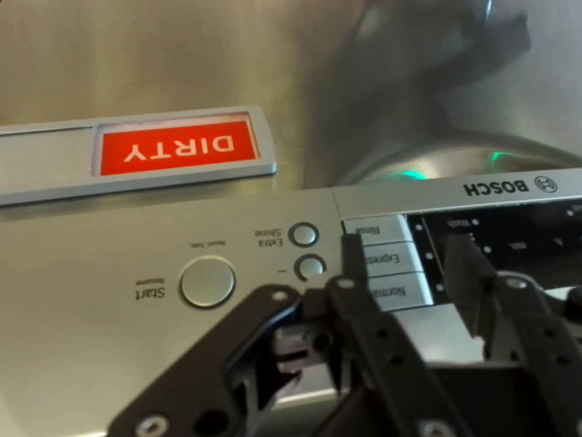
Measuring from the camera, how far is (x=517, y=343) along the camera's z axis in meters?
0.097

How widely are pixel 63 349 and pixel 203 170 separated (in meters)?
0.095

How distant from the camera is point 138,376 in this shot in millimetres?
155

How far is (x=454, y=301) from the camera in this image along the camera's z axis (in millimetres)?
164

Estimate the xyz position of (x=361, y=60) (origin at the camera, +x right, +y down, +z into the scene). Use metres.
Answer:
(0.051, -0.114, 0.318)

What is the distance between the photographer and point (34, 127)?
0.750 ft

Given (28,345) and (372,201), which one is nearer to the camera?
(28,345)

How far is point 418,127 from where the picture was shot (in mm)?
265

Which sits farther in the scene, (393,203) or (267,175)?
(267,175)

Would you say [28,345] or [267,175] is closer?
[28,345]

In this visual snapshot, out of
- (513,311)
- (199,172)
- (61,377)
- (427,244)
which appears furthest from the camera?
(199,172)

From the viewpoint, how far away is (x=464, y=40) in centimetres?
35.9

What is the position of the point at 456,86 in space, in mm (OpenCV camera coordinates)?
(116, -92, 304)

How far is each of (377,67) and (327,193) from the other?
0.154 m

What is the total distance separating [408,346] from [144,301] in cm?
11.1

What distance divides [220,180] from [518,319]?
153 mm

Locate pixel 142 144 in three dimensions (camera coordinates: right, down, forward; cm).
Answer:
(-7.3, -3.7, 22.7)

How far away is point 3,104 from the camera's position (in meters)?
0.249

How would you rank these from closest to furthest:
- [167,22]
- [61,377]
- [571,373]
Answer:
1. [571,373]
2. [61,377]
3. [167,22]

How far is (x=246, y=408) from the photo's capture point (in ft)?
0.332

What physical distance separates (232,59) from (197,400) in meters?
0.262

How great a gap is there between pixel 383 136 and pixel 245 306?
0.171 meters

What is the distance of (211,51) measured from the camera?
1.012 ft
